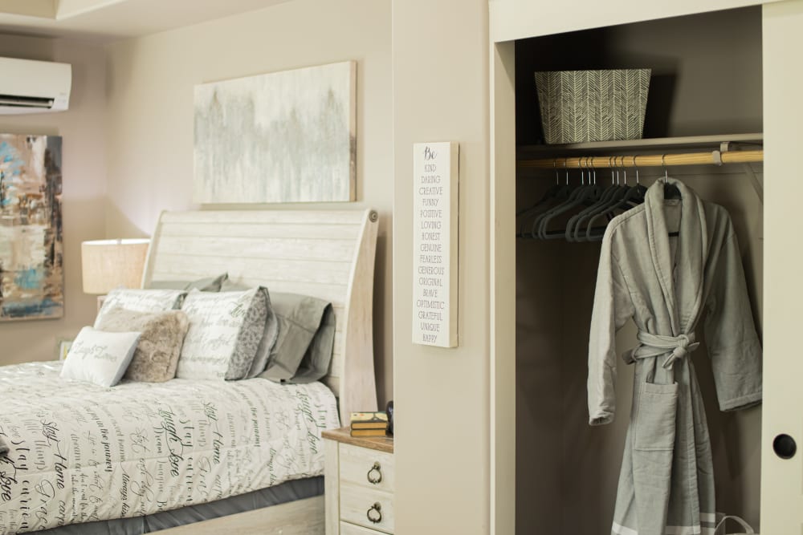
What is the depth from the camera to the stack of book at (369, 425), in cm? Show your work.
Edges: (349, 424), (388, 423)
Actual span across the view ≈ 14.6 cm
Span in pixels = √((388 - 349)² + (424 - 423)²) = 39 px
Focal length ≈ 870 px
Depth = focal length × actual span / span in pixels = 870 × 14.6 / 39 = 325.7 cm
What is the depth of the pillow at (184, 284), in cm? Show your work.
Edges: (149, 287), (227, 278)
Actual span across the view ≈ 38.1 cm
Span in pixels = √((227 - 149)² + (287 - 278)²) = 79 px
Depth = focal length × actual span / span in pixels = 870 × 38.1 / 79 = 419.6 cm
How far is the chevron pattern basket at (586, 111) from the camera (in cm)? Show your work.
Edges: (538, 105), (648, 100)
Actual span across the view ≈ 32.5 cm
Span in pixels = √((648 - 538)² + (105 - 100)²) = 110 px
Depth = focal length × actual span / span in pixels = 870 × 32.5 / 110 = 257.0 cm
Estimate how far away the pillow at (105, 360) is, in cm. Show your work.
Edges: (69, 349), (130, 362)
Actual span across the view ≈ 26.1 cm
Span in pixels = √((130 - 69)² + (362 - 349)²) = 62 px
Depth = focal length × actual span / span in pixels = 870 × 26.1 / 62 = 366.2 cm
